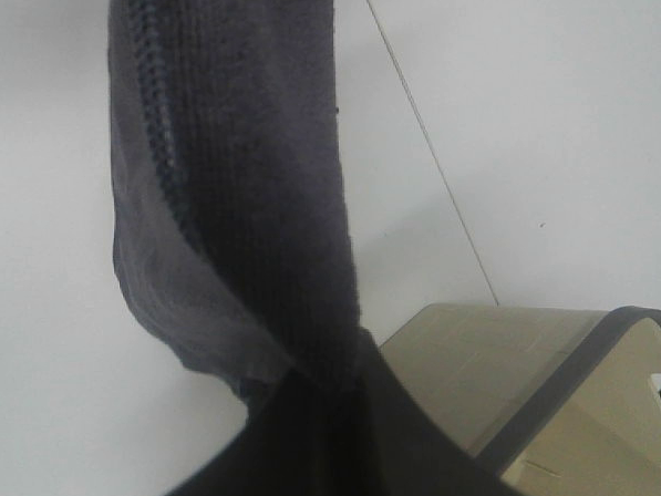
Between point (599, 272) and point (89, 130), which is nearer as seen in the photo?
point (89, 130)

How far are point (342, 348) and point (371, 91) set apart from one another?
1.458 feet

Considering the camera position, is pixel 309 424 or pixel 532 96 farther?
pixel 532 96

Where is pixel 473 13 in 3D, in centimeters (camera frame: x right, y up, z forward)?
(14.3, 23.5, 55.1)

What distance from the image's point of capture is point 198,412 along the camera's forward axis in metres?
0.436

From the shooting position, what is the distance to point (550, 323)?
35.9 cm

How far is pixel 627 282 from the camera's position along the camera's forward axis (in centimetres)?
68.0

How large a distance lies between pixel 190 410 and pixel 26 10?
0.306 meters

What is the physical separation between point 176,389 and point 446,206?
30.1cm

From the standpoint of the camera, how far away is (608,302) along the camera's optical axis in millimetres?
662

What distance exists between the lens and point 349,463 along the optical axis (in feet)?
0.316

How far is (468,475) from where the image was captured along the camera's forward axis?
0.069 meters

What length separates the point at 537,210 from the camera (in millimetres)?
605

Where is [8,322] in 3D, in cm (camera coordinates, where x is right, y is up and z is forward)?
(-21.2, -4.9, 37.1)

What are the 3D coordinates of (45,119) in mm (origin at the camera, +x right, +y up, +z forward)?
(-193, 88, 377)

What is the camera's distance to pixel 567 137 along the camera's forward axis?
2.046 ft

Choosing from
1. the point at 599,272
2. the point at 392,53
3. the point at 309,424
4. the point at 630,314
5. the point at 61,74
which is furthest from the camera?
the point at 599,272

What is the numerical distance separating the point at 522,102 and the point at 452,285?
21.2cm

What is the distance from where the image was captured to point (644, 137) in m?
0.692

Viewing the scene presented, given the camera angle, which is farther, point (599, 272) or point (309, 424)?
point (599, 272)

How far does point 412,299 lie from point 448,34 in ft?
0.856

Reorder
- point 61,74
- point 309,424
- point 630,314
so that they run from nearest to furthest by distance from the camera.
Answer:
1. point 309,424
2. point 630,314
3. point 61,74

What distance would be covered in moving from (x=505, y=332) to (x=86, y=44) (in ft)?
1.164
